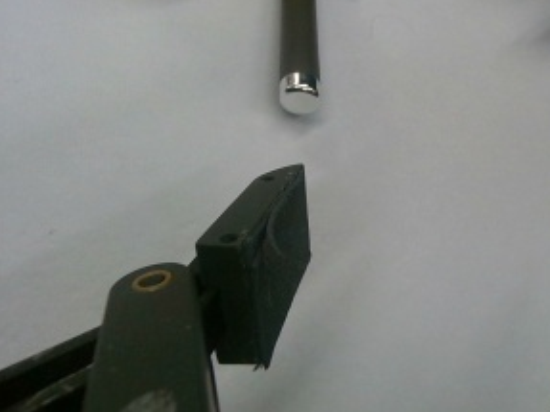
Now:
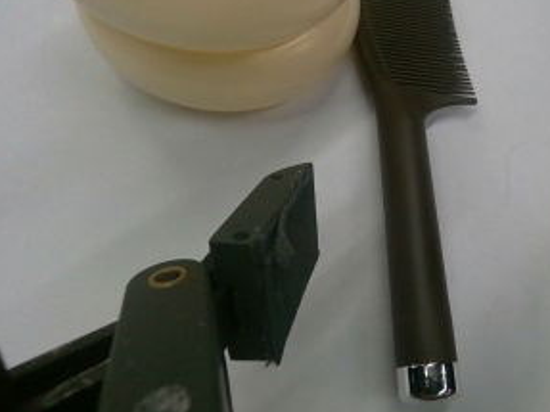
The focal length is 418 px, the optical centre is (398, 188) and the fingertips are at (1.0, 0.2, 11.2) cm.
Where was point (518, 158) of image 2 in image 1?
[380, 21]
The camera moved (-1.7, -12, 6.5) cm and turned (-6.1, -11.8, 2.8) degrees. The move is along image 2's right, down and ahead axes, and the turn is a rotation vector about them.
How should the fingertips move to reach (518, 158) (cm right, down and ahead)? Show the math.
Same point in image 1: (380, 21)
Lens distortion: small
Without the rotation = (380, 21) rotated by (6.1, 11.8, -2.8) degrees = (458, -36)
Disparity in y = -36 - 158 = -194 px
Pixels from centre = -36 - 188 = -224 px
Depth = (focal length * move down - pixels from centre * move ahead) / disparity = (418 * (-12) - (-224) * 6.5) / (-194) = (-5016 - (-1456)) / (-194) = -3560 / (-194) = 18.4 cm
Right of the camera = (x - centre x) * depth / focal length = (518 - 398) * 18.4 / 418 = 5.3 cm
Down from the camera = (y - centre y) * depth / focal length = (158 - 188) * 18.4 / 418 = -1.3 cm
Offset = (right, down, depth) - fingertips = (5.3, -1.3, 18.4) - (1.0, 0.2, 11.2) = (4.3, -1.5, 7.2) cm
Would closing now pinch that exact spot? no
